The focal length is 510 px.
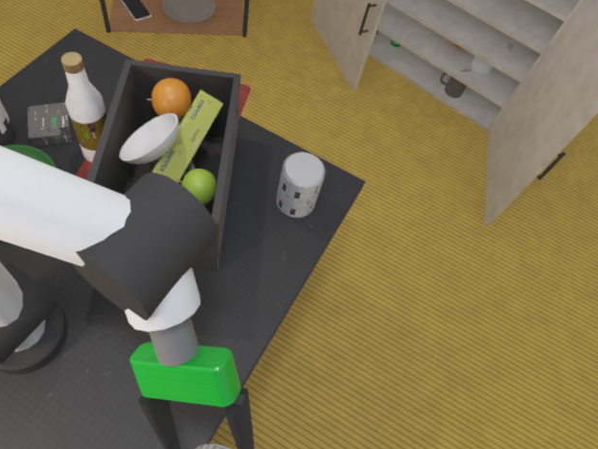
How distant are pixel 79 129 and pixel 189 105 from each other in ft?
0.650

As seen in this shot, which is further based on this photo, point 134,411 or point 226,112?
point 226,112

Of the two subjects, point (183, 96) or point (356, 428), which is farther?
point (356, 428)

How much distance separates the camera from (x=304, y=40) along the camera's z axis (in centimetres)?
214.3

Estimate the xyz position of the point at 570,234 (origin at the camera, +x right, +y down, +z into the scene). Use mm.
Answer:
(957, 34, 1843)

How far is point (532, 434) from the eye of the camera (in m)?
1.479

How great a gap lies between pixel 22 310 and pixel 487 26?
1.871 m

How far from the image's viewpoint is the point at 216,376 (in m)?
0.488

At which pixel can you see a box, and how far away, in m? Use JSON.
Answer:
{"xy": [49, 125], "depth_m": 0.928}

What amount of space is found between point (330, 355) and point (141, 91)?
942 mm

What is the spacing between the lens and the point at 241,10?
7.135 ft

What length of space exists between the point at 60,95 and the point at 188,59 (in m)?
1.070

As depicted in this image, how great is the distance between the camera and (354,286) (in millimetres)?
1617

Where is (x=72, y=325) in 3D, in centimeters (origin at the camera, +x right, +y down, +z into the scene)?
(-35.7, 15.9, 78.4)

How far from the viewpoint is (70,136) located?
0.935m

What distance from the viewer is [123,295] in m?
0.427

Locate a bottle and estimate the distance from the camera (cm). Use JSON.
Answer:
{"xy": [83, 105], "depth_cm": 80.5}

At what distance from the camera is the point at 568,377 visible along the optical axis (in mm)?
1579
